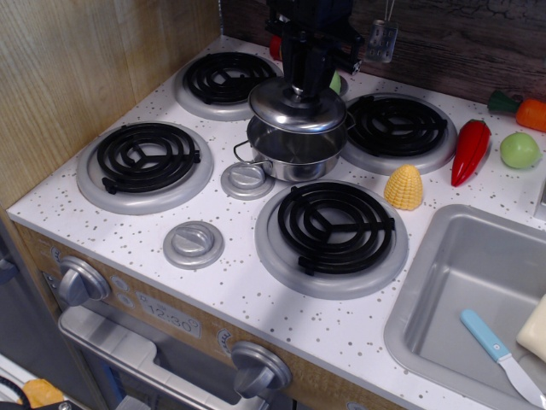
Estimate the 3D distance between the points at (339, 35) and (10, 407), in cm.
33.5
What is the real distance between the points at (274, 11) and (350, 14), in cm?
6.7
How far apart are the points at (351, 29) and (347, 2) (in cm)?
2.6
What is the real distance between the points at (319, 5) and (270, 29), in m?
0.072
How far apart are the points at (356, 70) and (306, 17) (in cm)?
5.8
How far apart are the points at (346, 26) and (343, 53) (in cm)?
2.1
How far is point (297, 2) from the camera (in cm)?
41.6
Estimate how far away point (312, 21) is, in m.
0.415
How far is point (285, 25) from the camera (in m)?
0.455
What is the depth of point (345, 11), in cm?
43.1
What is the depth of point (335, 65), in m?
0.431
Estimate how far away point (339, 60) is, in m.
0.425
